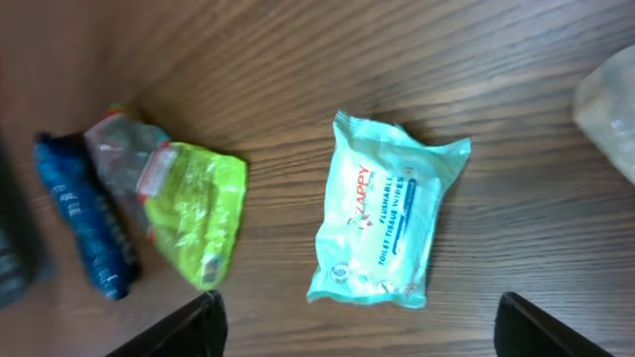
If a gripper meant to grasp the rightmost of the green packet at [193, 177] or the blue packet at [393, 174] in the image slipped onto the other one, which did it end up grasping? The green packet
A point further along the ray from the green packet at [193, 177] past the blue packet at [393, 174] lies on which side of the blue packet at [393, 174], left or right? Right
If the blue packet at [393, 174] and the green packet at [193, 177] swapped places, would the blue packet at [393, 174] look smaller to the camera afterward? Yes
